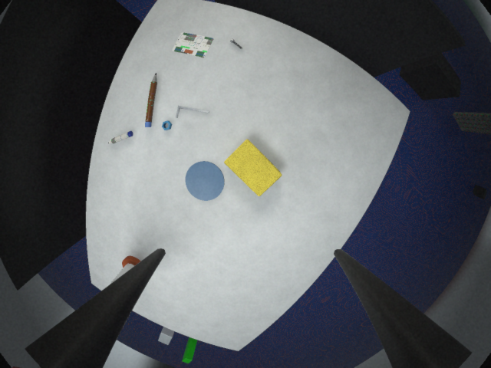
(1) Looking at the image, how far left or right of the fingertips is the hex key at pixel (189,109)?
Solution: Left by 12.7 centimetres
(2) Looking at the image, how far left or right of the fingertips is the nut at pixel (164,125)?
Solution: Left by 18.8 centimetres
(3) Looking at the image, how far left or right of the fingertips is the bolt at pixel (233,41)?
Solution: Left by 3.4 centimetres
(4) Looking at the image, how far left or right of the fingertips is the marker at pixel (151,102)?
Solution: Left by 21.7 centimetres
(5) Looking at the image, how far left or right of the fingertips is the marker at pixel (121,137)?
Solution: Left by 30.8 centimetres
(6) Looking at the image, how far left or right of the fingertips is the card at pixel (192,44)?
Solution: Left by 12.7 centimetres
